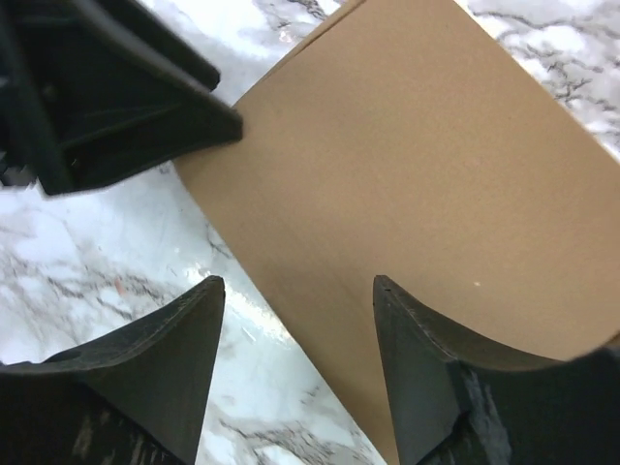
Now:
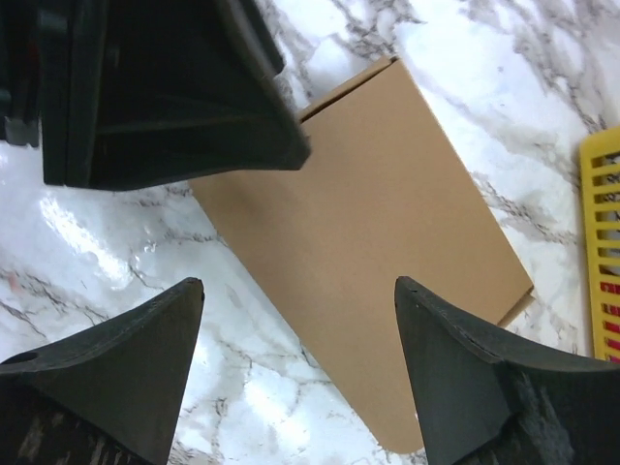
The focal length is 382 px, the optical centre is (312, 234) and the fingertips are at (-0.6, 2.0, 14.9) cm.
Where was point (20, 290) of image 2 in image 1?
[126, 292]
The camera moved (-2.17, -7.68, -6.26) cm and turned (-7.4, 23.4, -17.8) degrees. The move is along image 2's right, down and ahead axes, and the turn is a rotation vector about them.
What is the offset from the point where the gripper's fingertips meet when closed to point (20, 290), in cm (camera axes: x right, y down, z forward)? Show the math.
In image 1: (126, 292)
Lens distortion: small
With the camera's turn undone = (126, 292) rotated by (7.4, -23.4, 17.8) degrees = (-135, 142)
Parallax in x = -135 - 20 = -155 px
Pixels from centre = -135 - 312 = -447 px
Depth = (focal length * move right - pixels from centre * move ahead) / parallax = (382 * (-2.17) - (-447) * (-6.26)) / (-155) = (-828.94 - 2798.22) / (-155) = -3627.16 / (-155) = 23.4 cm
Right of the camera ≈ -18.2 cm
Down from the camera ≈ 3.5 cm
From the fingertips = (right, down, depth) - fingertips = (-18.2, 3.5, 23.4) - (-0.6, 2.0, 14.9) = (-17.6, 1.5, 8.5) cm
Between the fingers? no
